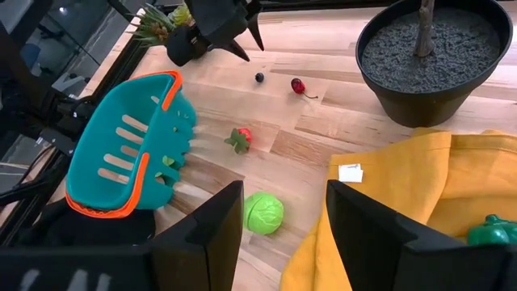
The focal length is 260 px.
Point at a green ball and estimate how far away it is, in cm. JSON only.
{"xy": [262, 205], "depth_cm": 30.4}
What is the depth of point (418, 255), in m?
0.052
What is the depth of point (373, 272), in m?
0.069
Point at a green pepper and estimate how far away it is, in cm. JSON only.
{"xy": [496, 231], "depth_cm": 20.6}
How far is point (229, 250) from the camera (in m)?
0.081
